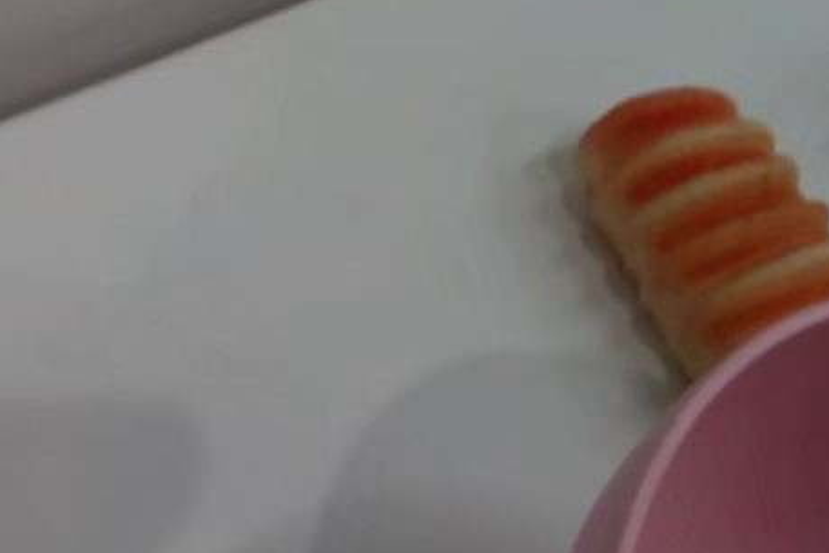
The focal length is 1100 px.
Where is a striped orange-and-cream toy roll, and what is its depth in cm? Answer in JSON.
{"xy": [706, 218], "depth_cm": 30.7}
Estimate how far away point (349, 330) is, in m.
0.305
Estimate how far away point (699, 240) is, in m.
0.305
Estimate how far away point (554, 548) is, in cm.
27.6
